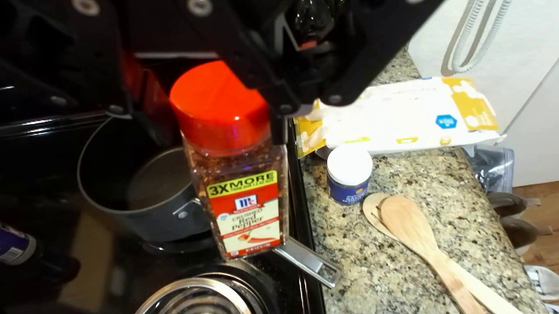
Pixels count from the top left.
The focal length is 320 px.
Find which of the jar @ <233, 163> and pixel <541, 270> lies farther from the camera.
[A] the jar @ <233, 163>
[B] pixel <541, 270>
B
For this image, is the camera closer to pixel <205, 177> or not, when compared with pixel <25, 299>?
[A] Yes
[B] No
A
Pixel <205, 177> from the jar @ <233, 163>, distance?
0.7 in.
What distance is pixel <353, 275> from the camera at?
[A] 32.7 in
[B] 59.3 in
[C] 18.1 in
C
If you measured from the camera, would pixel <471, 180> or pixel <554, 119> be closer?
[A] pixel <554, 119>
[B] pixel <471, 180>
B
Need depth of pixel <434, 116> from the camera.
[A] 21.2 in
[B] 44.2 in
A
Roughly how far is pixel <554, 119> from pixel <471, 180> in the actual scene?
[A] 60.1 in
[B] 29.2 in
B
